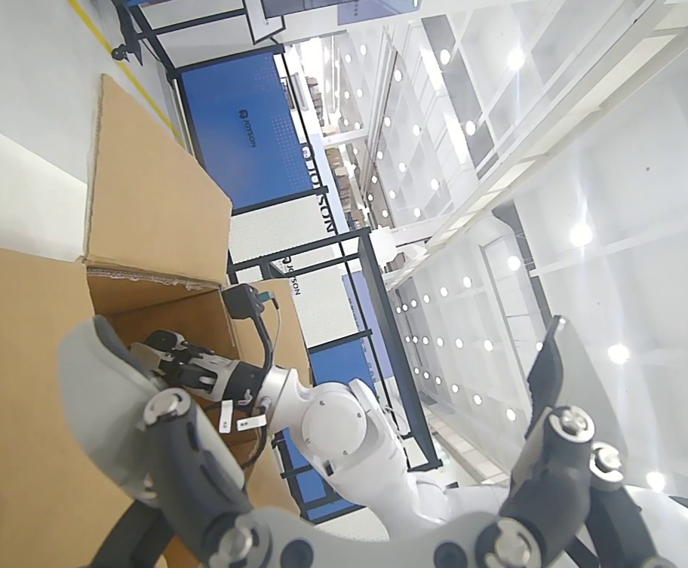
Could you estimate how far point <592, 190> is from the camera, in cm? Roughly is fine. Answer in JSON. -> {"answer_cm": 449}
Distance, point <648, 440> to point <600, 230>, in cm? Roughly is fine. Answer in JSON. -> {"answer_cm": 268}
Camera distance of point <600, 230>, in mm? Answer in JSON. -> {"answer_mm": 4390}
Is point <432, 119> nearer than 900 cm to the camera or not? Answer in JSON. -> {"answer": true}
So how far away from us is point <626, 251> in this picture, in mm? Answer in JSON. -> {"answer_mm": 4118}
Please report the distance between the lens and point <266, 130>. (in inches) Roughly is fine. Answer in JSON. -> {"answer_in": 140}
